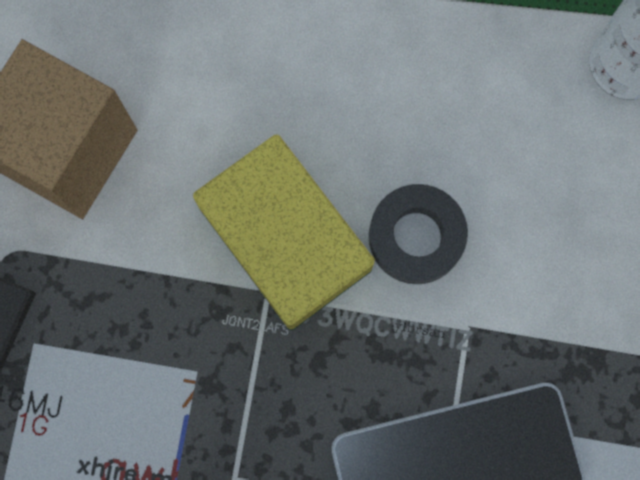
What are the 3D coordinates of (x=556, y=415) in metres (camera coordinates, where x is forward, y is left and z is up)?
(0.698, -0.150, -0.111)

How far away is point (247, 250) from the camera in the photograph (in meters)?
0.688

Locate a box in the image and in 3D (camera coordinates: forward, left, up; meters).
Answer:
[59, 129], at (0.647, 0.153, 0.065)

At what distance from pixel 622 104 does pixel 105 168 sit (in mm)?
347

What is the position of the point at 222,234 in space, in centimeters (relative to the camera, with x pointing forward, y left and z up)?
(69.1, 6.1, 0.3)

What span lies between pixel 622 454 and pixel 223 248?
0.289 metres

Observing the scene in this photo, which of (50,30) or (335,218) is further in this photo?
(50,30)

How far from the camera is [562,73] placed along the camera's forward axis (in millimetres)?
747

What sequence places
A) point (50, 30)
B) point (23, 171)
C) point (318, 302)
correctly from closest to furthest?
point (23, 171)
point (318, 302)
point (50, 30)

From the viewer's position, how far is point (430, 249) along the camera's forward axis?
725mm

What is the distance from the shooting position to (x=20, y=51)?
2.149 feet

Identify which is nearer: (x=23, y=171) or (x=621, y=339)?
(x=23, y=171)

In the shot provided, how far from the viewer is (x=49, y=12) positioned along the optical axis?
0.754 m

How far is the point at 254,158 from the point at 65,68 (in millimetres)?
129

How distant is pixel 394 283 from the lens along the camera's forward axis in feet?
2.365

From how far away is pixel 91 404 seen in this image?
0.706 meters

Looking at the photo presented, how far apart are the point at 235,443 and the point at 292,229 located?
0.464 feet

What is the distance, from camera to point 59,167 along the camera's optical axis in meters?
0.643
